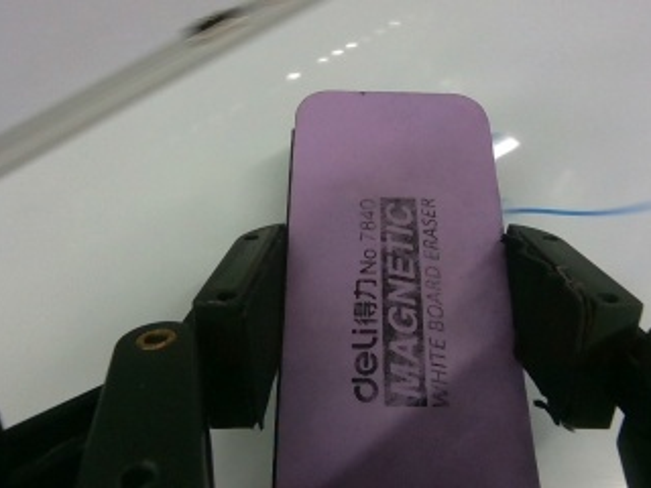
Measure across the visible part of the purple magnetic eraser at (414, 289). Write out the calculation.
Actual size ≈ 4.4 cm
Endpoints: (287, 289), (507, 289)
Size in the image = 507 - 287 = 220 px
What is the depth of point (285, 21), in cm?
17.0
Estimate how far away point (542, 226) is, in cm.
13.3
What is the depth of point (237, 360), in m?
0.070
